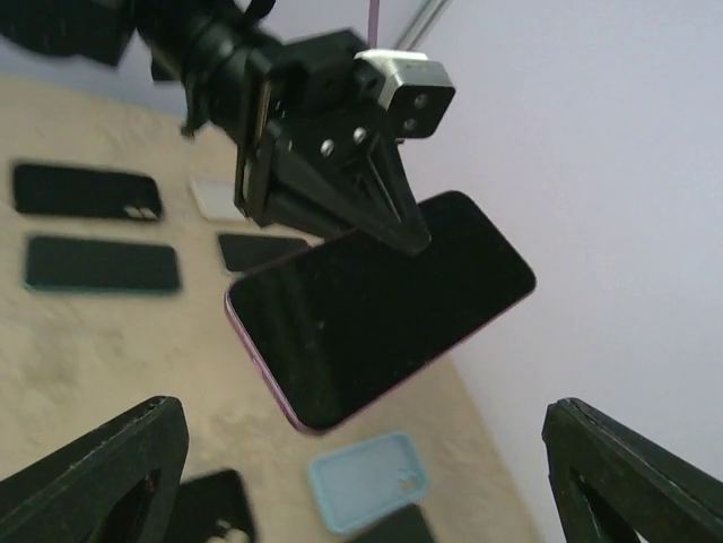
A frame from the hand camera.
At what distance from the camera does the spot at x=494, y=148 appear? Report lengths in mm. 666 mm.
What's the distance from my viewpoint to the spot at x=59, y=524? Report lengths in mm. 59 mm.
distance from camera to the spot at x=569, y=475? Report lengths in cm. 8.4 cm.
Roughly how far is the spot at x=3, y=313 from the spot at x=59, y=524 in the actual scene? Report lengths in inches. 17.1 in.
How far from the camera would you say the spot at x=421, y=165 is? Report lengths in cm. 77.4 cm.
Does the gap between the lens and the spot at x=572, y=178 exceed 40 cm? Yes.
